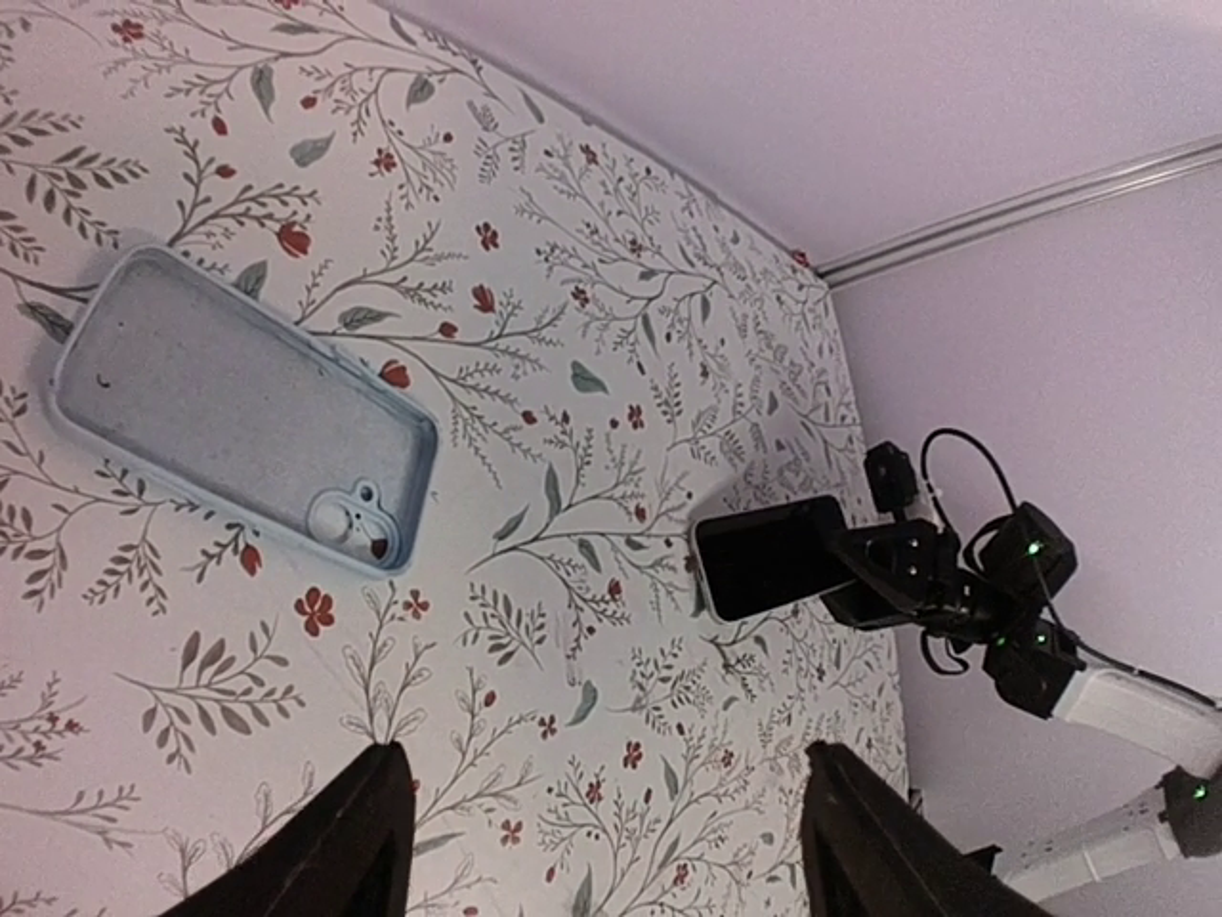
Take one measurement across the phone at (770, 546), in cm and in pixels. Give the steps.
Physical span ≈ 6.9 cm
Edge pixels: (762, 508), (784, 603)
Apparent span = √((784 − 762)² + (603 − 508)²) = 98 px
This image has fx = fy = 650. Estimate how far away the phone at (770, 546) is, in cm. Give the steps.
Distance = focal length × physical span / apparent span = 650 × 6.9 / 98 = 45.8 cm
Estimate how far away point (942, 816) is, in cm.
71.7
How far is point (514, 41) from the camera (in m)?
0.380
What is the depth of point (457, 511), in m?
0.281
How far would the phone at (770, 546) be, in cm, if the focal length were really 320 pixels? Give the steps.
Distance = focal length × physical span / apparent span = 320 × 6.9 / 98 = 22.5 cm
